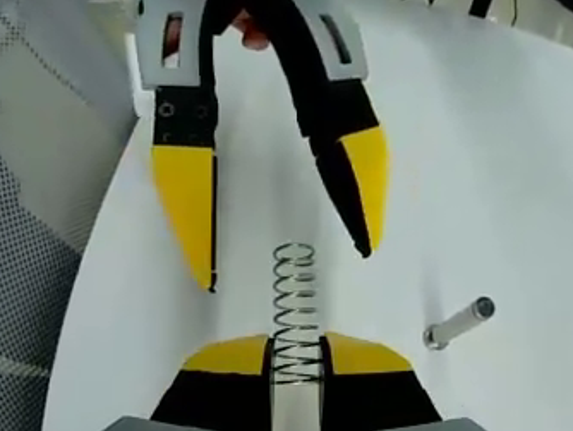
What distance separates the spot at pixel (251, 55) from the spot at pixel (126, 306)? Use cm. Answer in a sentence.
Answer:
The vector from the spot at pixel (251, 55) to the spot at pixel (126, 306) has a length of 26.2 centimetres.
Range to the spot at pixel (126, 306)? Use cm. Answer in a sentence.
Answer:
The photo places the spot at pixel (126, 306) at a depth of 19.5 centimetres.
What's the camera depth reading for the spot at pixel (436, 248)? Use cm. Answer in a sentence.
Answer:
Relative to the camera, the spot at pixel (436, 248) sits at a depth of 23.1 centimetres.
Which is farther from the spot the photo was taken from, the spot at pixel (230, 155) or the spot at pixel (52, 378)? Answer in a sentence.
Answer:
Out of the spot at pixel (230, 155) and the spot at pixel (52, 378), the one further from the camera is the spot at pixel (230, 155).
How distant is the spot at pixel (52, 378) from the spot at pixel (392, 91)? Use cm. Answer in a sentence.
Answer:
The 3D distance between the spot at pixel (392, 91) and the spot at pixel (52, 378) comes to 35.5 centimetres.
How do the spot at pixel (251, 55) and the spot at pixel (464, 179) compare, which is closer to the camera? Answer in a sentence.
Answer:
Between the spot at pixel (464, 179) and the spot at pixel (251, 55), the nearer to the camera turns out to be the spot at pixel (464, 179).
